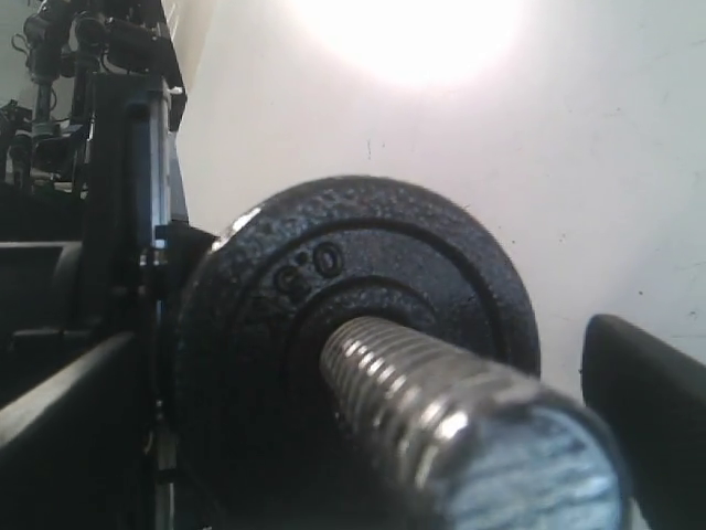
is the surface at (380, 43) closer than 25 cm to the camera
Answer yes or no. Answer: no
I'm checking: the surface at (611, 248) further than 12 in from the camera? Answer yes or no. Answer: no
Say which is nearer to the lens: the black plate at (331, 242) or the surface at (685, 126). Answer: The black plate at (331, 242) and the surface at (685, 126) differ in depth, and the closer of them is the black plate at (331, 242).
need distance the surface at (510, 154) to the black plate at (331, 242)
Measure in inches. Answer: The surface at (510, 154) and the black plate at (331, 242) sit about 6.6 in from each other.
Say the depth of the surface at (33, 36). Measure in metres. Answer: From the lens, the surface at (33, 36) is about 1.143 m away.
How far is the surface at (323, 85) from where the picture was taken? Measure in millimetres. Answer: Seen from the camera, the surface at (323, 85) lies at a depth of 439 mm.
